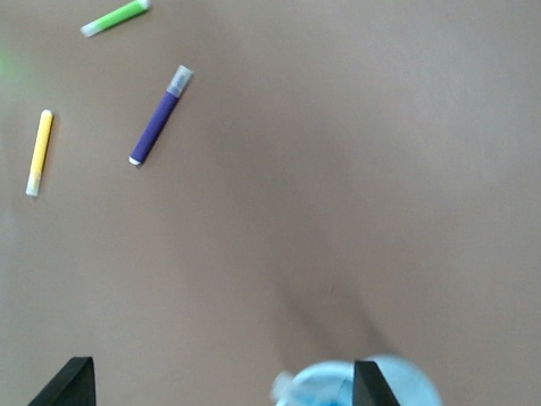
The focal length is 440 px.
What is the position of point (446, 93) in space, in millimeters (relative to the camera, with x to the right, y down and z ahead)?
(141, -88, 358)

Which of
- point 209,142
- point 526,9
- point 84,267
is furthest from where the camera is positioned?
point 84,267

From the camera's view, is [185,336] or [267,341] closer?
[267,341]

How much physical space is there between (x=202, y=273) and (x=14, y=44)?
629mm

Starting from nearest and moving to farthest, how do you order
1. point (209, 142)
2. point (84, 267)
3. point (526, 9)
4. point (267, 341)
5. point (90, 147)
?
1. point (526, 9)
2. point (267, 341)
3. point (209, 142)
4. point (84, 267)
5. point (90, 147)

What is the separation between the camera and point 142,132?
0.541m

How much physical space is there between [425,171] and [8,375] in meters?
0.616

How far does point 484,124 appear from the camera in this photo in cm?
33.8

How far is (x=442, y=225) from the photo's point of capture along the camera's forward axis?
34.0 centimetres

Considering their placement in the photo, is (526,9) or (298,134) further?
(298,134)

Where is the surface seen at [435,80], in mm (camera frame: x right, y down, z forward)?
(135, -101, 365)

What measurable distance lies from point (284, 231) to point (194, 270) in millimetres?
113

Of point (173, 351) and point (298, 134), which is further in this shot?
point (173, 351)

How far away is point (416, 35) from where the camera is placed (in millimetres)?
381

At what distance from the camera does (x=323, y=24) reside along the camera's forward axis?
0.434 metres

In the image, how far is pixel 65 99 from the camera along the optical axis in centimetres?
65.9

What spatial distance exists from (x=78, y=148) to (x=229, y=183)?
28.2 cm

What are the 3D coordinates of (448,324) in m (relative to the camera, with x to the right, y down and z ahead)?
(0.130, 0.089, 0.323)

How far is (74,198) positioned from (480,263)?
0.506m

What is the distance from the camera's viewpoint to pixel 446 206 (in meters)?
0.341

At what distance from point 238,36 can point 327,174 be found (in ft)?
0.670

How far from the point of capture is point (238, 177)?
17.83 inches

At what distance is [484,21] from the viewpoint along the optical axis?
1.160 ft
